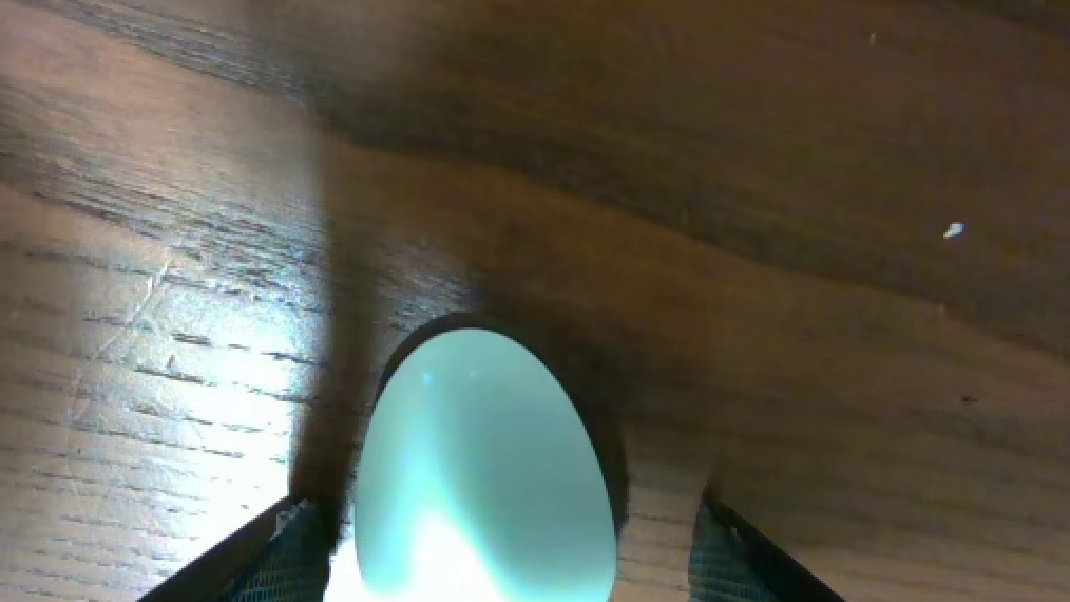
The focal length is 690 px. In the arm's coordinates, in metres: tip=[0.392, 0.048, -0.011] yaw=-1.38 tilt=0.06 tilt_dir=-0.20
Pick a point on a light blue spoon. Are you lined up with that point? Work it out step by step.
Light blue spoon: at (484, 510)
Where the gripper would land: (496, 557)
Error right in the image ≈ -0.001 m
Error up in the image ≈ 0.014 m
Image right, in the arm's axes = (cos(yaw), sin(yaw)) = (cos(-1.38), sin(-1.38)) = (0.190, -0.982)
Image up, in the arm's axes = (-sin(yaw), cos(yaw)) = (0.982, 0.190)
Move = error right · image right + error up · image up = -0.001 · (0.190, -0.982) + 0.014 · (0.982, 0.190) = (0.014, 0.004) m
New position = tip + move = (0.392, 0.048) + (0.014, 0.004) = (0.406, 0.052) m
Length of the move = √(0.014² + 0.004²) = 0.015 m
Lined up (within 0.02 m)? 0.015 < 0.02, so yes
